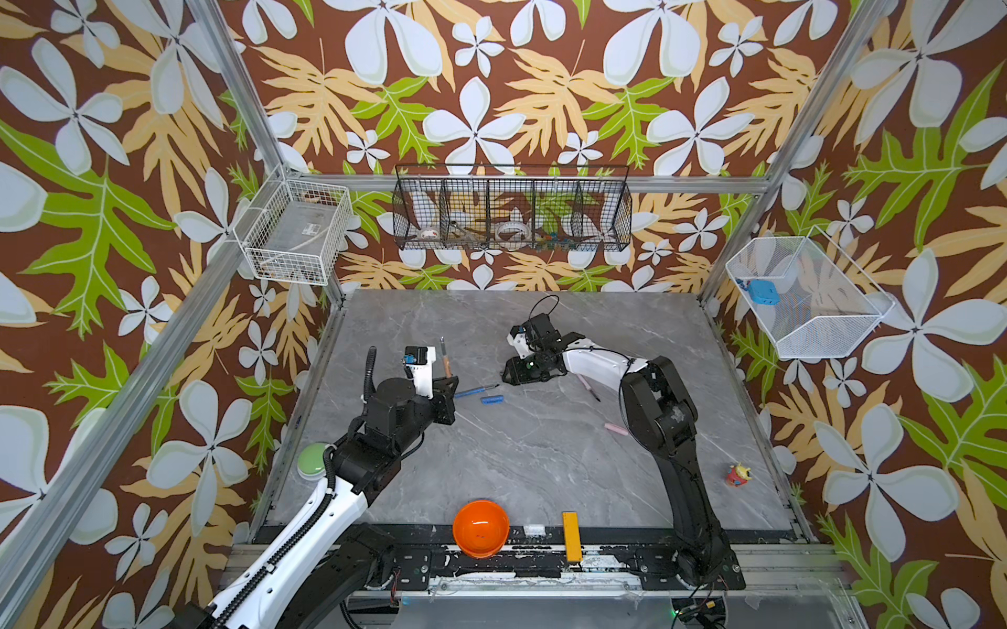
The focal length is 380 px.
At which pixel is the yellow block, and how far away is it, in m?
(572, 529), 0.796 m
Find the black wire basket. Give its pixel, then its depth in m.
(444, 208), 0.985 m
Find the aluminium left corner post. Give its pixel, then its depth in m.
(264, 127), 0.844 m
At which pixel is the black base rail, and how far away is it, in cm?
(389, 555), 67.0 cm
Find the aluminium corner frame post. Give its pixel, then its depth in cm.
(861, 35), 71.3 cm
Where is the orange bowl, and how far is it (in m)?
(481, 528), 0.792 m
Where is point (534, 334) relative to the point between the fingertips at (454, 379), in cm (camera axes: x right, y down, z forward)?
16.6, -8.9, 10.5
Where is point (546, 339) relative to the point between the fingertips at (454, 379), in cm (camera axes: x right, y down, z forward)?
19.1, -7.7, 8.4
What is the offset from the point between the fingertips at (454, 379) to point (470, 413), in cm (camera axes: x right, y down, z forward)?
1.4, 11.1, 20.6
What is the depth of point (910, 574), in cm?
62.0
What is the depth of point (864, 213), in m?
0.71
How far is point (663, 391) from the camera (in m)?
0.65
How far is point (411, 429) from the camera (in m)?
0.62
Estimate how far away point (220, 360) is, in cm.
74.4
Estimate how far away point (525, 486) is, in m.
0.86
